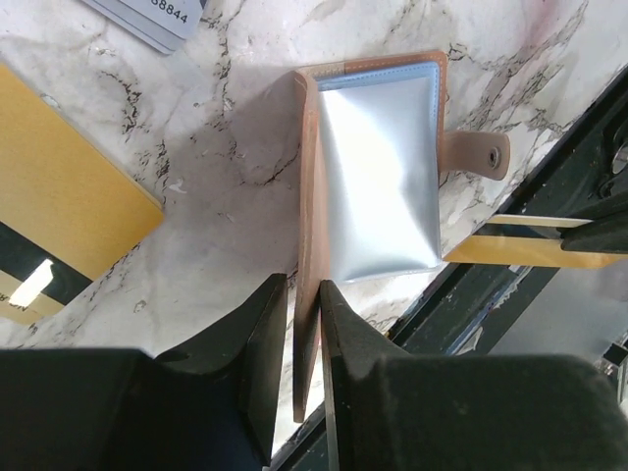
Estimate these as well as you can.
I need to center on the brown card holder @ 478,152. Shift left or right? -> Right, no doubt.
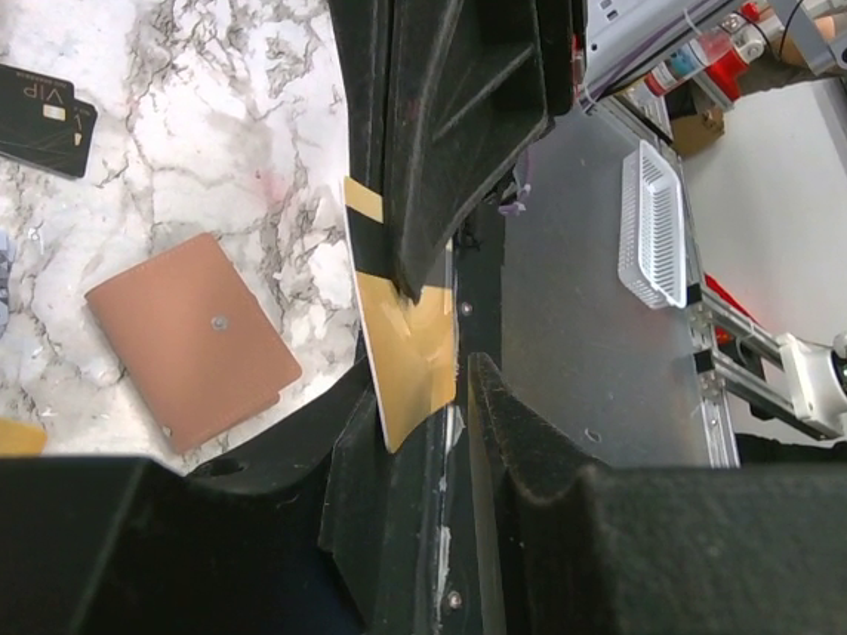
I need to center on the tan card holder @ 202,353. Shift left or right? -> Left, no doubt.
